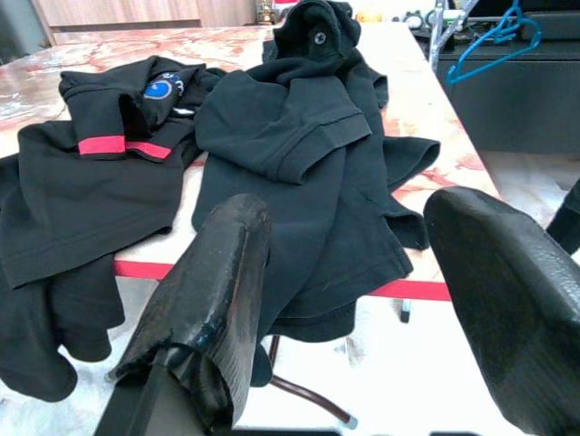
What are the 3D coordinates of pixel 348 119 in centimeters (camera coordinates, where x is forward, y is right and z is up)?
(30.4, 4.8, 8.1)

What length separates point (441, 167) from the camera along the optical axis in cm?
29.9

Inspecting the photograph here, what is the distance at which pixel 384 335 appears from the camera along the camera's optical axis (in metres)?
1.002

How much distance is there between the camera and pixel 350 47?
0.358 metres

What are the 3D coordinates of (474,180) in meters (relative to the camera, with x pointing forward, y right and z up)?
(0.285, 0.143, 0.029)

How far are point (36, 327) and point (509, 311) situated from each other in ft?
0.943

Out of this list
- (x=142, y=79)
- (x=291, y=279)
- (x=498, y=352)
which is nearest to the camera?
(x=498, y=352)

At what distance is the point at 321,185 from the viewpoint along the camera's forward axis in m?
0.271

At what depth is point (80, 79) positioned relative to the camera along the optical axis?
13.57 inches

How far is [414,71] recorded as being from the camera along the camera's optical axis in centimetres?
53.1

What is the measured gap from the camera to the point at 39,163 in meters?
0.285

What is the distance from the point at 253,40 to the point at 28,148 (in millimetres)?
556

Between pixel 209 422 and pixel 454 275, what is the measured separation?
0.199 feet

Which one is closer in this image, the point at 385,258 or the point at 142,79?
the point at 385,258

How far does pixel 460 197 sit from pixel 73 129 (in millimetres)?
331

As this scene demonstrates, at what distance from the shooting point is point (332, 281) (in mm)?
223

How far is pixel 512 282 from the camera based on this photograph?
63 mm

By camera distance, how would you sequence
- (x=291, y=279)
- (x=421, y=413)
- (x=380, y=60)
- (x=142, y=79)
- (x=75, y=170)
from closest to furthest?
(x=291, y=279)
(x=75, y=170)
(x=142, y=79)
(x=380, y=60)
(x=421, y=413)

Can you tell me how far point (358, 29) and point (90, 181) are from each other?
28.2 centimetres

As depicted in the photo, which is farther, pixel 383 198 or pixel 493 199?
pixel 383 198

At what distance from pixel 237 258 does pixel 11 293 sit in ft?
0.830

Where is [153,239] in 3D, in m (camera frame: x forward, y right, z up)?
(0.262, -0.096, -0.015)

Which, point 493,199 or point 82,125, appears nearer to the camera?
point 493,199
